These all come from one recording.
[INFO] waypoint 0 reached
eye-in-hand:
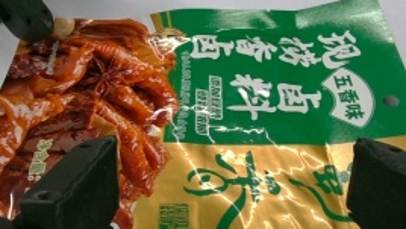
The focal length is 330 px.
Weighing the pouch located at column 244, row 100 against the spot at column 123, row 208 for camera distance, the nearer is the spot at column 123, row 208.
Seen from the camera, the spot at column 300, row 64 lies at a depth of 7.8 inches.
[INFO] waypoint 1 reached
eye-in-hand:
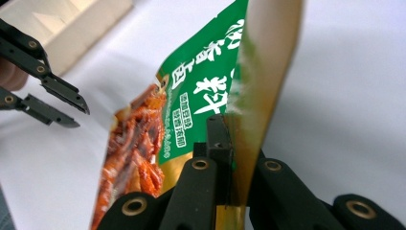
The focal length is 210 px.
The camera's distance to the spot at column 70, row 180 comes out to 8.3 inches.
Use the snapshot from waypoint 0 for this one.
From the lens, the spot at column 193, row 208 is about 5.7 inches away.
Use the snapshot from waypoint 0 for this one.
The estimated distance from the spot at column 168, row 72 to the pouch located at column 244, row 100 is 1.8 inches.
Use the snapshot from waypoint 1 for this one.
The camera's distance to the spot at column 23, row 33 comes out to 6.9 inches.
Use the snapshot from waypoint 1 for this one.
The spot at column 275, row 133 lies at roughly 6.2 inches from the camera.
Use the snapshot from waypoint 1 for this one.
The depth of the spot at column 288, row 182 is 2.5 inches.
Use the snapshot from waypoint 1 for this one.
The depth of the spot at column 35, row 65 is 6.7 inches.
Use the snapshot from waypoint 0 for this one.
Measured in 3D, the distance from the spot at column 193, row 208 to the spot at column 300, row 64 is 4.3 inches.
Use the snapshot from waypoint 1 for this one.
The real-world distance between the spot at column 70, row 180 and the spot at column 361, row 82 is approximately 10.8 inches.
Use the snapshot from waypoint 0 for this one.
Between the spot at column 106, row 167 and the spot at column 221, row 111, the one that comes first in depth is the spot at column 106, row 167.
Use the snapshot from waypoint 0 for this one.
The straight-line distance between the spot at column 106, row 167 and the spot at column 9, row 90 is 5.4 inches.
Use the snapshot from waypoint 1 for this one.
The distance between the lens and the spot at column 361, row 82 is 6.1 inches.
